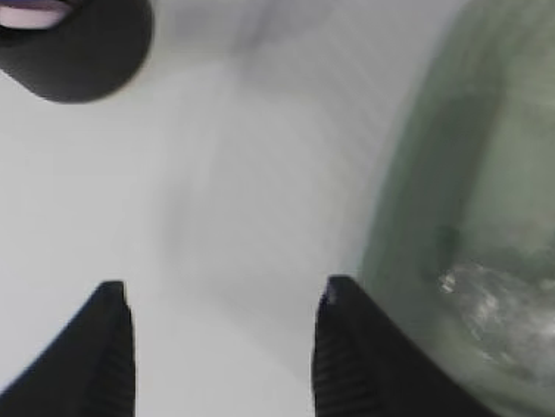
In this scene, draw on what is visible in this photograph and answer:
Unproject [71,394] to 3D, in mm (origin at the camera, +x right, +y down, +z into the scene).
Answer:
(-24, 21, 83)

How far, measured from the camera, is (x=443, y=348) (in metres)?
0.34

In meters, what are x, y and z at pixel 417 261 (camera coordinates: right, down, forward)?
(0.065, 0.024, 0.346)

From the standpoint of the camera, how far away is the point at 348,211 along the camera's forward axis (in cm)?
35.4

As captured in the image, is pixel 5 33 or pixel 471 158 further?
pixel 471 158

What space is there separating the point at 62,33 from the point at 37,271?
0.14m

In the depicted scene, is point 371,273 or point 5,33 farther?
point 371,273

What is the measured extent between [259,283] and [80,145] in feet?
0.37

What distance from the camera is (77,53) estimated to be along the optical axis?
11.23 inches

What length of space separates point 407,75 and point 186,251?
0.14 metres

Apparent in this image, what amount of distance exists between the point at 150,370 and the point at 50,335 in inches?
2.03

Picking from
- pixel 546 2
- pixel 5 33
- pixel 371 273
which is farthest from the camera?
pixel 371 273

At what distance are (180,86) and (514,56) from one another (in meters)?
0.16

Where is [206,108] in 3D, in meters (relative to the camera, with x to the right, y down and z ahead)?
(-0.035, -0.050, 0.358)

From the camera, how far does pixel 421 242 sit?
13.64 inches

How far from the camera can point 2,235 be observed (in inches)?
13.91

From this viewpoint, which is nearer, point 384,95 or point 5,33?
point 5,33

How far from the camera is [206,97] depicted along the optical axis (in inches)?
14.12

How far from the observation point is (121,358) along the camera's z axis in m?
0.11

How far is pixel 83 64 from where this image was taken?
0.30 meters

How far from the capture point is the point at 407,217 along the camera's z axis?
1.140ft

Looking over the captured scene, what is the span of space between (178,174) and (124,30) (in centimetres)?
7.9

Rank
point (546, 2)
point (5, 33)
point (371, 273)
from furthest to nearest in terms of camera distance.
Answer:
1. point (371, 273)
2. point (546, 2)
3. point (5, 33)
